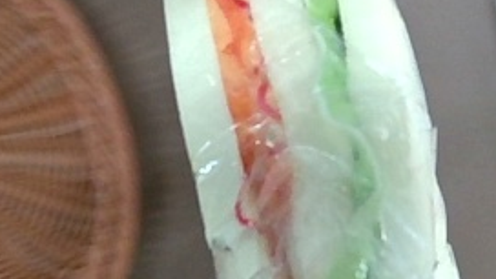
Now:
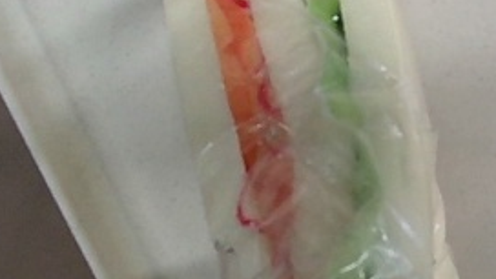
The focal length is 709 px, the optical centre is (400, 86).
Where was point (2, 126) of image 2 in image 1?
out of view
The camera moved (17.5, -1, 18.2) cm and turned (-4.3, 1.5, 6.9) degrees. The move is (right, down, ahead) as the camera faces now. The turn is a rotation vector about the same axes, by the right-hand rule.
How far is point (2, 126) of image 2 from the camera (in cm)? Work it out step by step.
Match in image 1: out of view, so can't triangulate
Depth ≈ 20.8 cm
